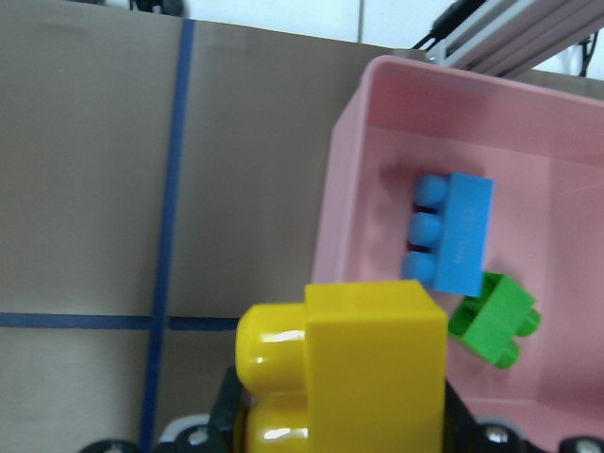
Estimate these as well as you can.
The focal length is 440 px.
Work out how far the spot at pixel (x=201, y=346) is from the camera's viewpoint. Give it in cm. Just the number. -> 33.8
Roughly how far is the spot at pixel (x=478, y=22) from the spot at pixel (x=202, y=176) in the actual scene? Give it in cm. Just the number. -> 23.0
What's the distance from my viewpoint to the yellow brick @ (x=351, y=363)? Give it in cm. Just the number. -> 12.3
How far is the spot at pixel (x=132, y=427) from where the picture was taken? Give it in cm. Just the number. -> 32.6
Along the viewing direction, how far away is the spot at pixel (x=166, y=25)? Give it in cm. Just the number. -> 34.3
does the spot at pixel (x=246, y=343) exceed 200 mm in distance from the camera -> No
